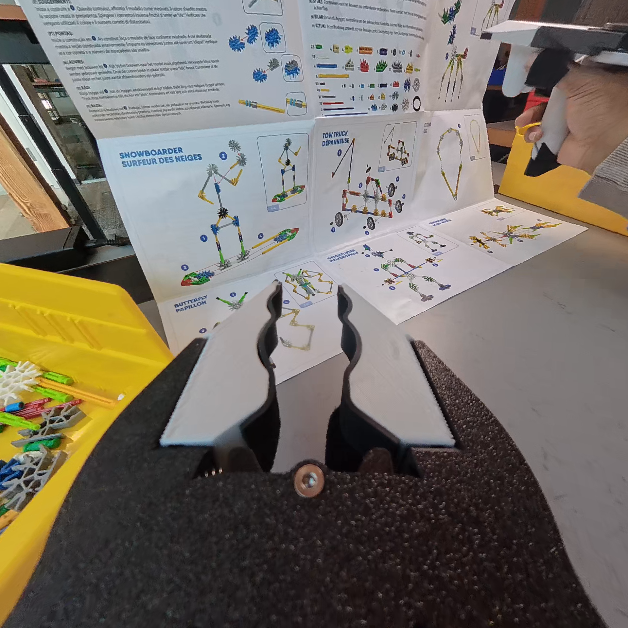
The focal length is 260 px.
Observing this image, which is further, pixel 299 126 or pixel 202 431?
pixel 299 126

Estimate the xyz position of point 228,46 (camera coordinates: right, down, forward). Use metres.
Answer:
(-0.066, -0.209, 0.206)

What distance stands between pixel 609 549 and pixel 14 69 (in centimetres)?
397.0

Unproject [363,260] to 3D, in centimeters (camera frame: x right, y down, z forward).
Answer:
(6.4, -6.9, 33.6)

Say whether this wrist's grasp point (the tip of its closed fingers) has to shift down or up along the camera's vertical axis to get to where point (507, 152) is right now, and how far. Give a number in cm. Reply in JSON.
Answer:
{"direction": "up", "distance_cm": 42.2}

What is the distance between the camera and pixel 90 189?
2.653m

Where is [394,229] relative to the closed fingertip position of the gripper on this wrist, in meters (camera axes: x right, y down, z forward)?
(0.121, -0.112, 0.242)

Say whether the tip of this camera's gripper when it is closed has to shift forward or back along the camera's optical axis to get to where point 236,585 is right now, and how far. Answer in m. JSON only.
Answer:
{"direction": "back", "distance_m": 0.113}

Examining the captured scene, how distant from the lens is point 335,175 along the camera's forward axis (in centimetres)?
30.6

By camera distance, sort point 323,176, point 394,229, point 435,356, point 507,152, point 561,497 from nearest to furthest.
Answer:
point 435,356 → point 561,497 → point 323,176 → point 394,229 → point 507,152

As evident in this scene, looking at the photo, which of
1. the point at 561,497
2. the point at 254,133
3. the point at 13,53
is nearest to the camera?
the point at 561,497

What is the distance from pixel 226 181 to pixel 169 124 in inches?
2.26

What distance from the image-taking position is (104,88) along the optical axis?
193 mm

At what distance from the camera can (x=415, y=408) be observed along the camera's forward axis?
71 mm

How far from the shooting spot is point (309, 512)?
0.049 meters

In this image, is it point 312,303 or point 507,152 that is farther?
point 507,152

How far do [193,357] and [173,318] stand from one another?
0.662 ft

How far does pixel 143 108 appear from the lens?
20.6 cm

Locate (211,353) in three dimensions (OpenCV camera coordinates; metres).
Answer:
(-0.034, 0.013, 0.088)

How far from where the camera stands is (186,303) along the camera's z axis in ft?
0.902

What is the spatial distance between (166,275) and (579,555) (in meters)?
0.347

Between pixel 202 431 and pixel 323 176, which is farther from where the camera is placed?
pixel 323 176

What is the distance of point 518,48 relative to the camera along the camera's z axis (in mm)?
292

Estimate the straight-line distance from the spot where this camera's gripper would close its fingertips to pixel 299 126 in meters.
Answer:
0.194

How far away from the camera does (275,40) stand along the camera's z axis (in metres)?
0.217

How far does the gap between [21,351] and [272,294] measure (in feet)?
0.732

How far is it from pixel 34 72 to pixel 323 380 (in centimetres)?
543.0
